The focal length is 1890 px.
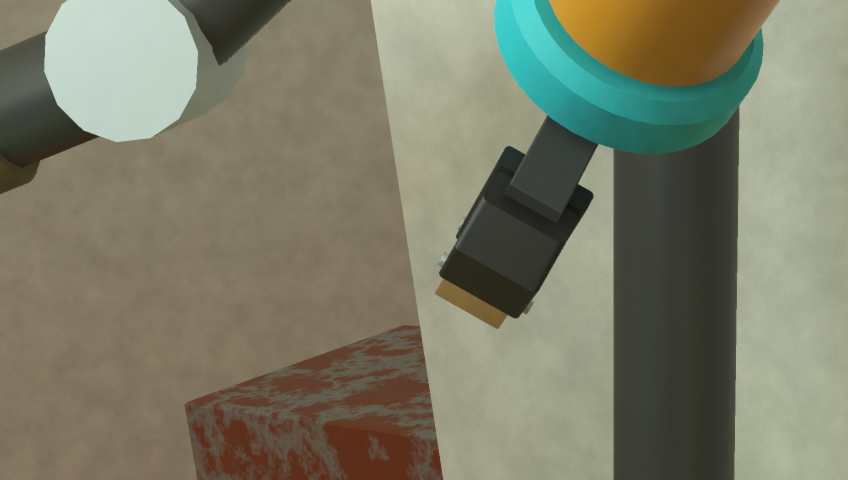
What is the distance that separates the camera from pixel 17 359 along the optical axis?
158.68 inches

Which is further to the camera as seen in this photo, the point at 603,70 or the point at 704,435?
the point at 704,435

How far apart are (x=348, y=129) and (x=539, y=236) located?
10.928ft

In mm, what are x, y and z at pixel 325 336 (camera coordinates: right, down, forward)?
(-206, 201, 3941)

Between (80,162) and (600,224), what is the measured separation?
299.9 centimetres

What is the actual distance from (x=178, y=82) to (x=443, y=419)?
48.5 centimetres

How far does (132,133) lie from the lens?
0.748m

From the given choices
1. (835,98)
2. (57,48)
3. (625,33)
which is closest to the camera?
(625,33)

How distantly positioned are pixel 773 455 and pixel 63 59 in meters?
0.453

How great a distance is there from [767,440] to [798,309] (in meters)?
0.079

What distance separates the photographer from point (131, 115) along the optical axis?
0.747 meters

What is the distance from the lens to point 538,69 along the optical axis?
53.6 cm

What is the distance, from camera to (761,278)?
97.9 centimetres

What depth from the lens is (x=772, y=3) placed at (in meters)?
0.514

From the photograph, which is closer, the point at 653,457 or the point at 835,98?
the point at 653,457

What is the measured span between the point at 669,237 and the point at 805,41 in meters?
0.237

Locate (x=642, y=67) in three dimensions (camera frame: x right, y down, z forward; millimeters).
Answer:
(61, -48, 525)

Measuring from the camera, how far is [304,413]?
8.421 ft

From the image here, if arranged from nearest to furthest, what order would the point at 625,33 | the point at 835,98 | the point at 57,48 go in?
the point at 625,33, the point at 57,48, the point at 835,98

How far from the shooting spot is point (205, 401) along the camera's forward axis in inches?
107.00

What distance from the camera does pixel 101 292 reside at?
3980 mm

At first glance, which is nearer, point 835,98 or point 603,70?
point 603,70

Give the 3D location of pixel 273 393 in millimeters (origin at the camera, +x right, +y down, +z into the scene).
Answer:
(-215, 220, 2705)
